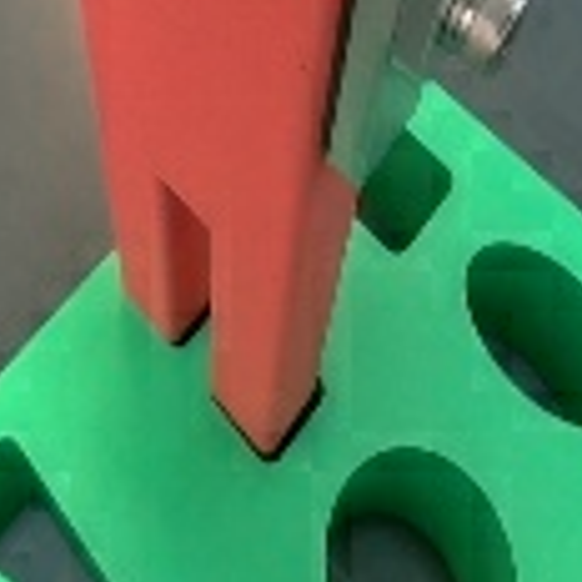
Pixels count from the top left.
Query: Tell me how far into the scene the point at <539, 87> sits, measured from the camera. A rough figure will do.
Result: 36 cm
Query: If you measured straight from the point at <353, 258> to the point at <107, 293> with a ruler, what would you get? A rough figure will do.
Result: 8 cm
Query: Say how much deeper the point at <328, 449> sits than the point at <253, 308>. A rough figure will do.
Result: 6 cm
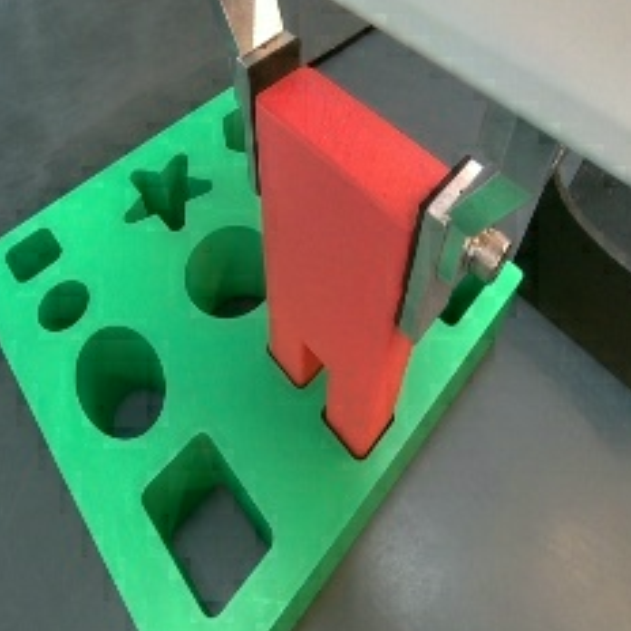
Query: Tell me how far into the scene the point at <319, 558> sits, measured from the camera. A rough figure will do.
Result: 17 cm
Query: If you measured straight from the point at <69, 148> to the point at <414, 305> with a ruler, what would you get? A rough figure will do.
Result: 31 cm
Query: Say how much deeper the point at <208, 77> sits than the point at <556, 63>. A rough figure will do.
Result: 32 cm
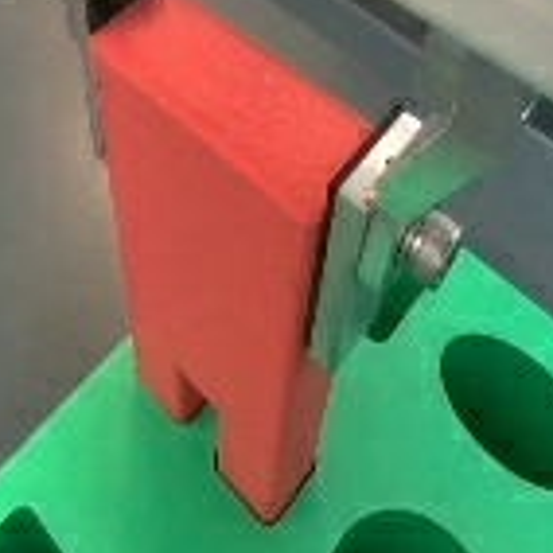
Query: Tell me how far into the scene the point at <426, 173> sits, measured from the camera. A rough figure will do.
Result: 10 cm
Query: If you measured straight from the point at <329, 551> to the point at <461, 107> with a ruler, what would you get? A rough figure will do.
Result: 12 cm
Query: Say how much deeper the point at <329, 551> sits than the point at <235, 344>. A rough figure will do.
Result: 4 cm
